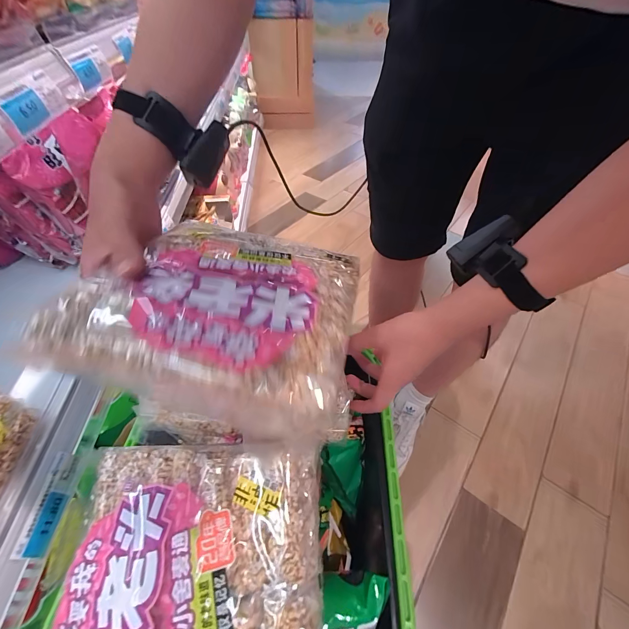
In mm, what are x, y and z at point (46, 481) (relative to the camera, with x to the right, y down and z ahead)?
(-289, 181, 330)

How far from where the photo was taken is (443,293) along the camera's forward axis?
1.260m

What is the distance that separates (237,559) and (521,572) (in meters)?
0.766

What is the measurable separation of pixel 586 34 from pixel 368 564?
71.1 centimetres

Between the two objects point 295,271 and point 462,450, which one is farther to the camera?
point 462,450

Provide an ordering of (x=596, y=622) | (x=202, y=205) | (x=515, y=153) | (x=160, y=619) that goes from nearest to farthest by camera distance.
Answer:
(x=160, y=619) < (x=515, y=153) < (x=596, y=622) < (x=202, y=205)

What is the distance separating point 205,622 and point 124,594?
0.246ft

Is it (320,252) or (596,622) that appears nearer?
(320,252)

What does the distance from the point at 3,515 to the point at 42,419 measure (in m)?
0.091

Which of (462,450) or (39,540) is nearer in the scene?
(39,540)

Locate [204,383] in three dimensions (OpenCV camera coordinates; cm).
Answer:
(-7.2, 4.5, 20.0)

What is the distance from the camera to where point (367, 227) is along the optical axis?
137.3cm

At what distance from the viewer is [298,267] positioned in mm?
310

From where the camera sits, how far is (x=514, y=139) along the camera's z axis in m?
0.445

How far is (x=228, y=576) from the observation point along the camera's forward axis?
0.239 meters

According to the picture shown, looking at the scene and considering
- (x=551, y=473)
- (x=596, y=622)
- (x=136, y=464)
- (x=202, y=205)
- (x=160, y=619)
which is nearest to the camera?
(x=160, y=619)

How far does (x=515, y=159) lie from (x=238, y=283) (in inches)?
17.55

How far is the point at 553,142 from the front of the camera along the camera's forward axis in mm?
397

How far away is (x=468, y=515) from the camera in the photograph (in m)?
0.734

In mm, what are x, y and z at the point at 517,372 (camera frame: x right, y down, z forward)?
(674, 191, 1016)

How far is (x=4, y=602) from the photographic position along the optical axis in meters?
0.279

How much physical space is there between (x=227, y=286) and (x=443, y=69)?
1.438 feet

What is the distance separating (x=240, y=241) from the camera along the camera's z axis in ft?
1.138
